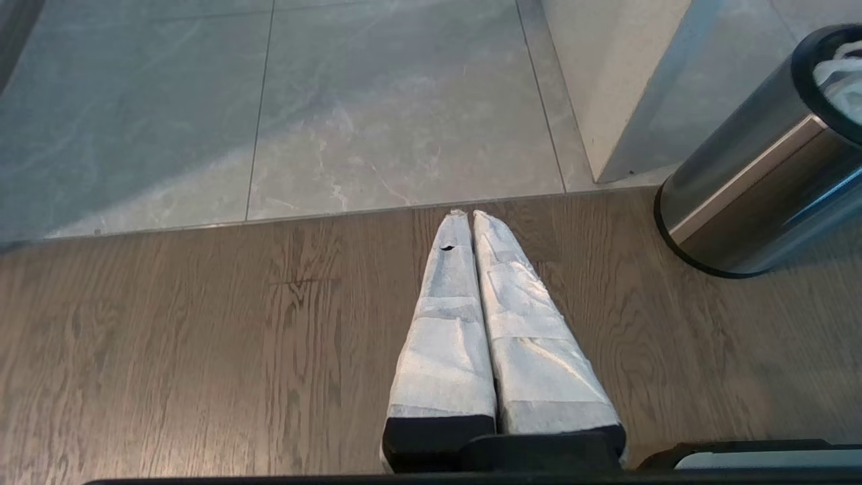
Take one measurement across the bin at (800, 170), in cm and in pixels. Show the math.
True size ≈ 19.7 cm
Edges: (737, 108), (847, 215)
Size in pixels = √((847 − 737)² + (215 − 108)²) = 153 px
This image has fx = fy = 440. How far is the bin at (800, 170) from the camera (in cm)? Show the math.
Depth = focal length × true size ÷ size in pixels = 440 × 19.7 ÷ 153 = 56.7 cm
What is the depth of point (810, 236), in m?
0.625
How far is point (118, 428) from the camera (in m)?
0.672
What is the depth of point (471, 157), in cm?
87.3
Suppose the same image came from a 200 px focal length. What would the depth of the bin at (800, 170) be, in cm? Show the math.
Depth = focal length × true size ÷ size in pixels = 200 × 19.7 ÷ 153 = 25.8 cm
